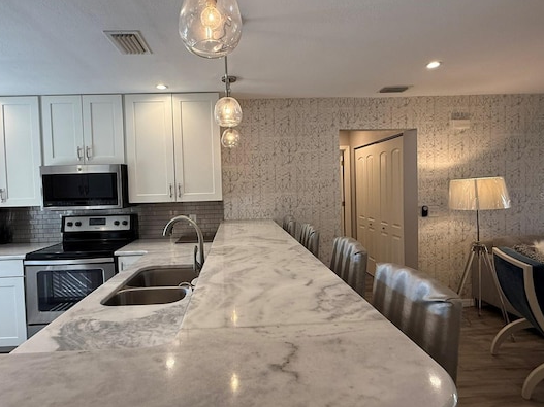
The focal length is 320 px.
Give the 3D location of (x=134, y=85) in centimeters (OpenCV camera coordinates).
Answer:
(-121, -104, 273)

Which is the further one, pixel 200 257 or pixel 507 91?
pixel 507 91

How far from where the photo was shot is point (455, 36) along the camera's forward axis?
2.09 metres

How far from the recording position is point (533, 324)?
2371mm

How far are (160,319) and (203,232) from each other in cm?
225

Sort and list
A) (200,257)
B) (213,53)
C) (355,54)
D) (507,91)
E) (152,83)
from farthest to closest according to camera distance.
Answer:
(507,91) > (152,83) > (355,54) > (200,257) > (213,53)

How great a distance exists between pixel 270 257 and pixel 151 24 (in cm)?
141

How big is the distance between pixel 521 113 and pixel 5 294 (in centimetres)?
530

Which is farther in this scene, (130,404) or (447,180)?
(447,180)

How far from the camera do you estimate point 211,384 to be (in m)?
0.52

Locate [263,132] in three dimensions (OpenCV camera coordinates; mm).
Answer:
(-97, -755, 3406)

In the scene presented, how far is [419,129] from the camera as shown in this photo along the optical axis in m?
3.55

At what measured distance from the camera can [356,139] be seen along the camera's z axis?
16.3 ft

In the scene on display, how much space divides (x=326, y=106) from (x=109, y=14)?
234 cm

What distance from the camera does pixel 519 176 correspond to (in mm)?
3668

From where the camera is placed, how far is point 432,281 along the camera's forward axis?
3.30ft

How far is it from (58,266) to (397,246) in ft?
11.3

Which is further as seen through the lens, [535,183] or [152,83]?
[535,183]

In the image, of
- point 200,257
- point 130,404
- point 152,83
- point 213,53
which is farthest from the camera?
point 152,83

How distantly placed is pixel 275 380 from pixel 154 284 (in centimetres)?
159

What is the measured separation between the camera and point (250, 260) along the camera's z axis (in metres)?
1.45

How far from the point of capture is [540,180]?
3.69m

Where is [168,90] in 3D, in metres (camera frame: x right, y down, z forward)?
(-0.97, -1.06, 2.92)
